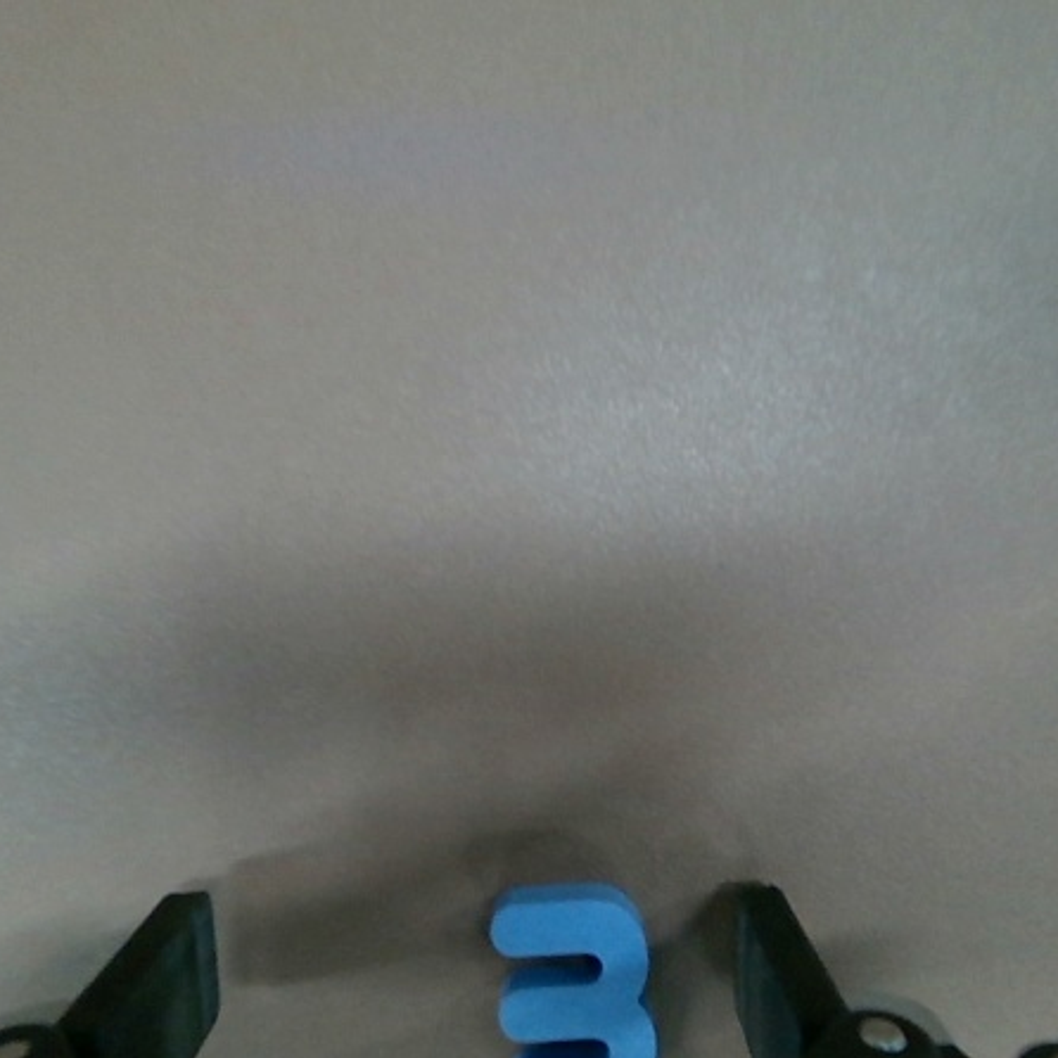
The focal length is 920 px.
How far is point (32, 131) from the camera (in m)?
0.14
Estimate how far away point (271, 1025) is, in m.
0.15
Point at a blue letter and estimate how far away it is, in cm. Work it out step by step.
Location: (577, 999)
Endpoints: (500, 1013), (646, 998)
Size in pixels = √((646 − 500)² + (1013 − 998)²) = 147 px
Real size ≈ 2.3 cm
Distance from the camera = focal length × real size / size in pixels = 920 × 2.3 / 147 = 14.4 cm
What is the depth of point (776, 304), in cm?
14.1
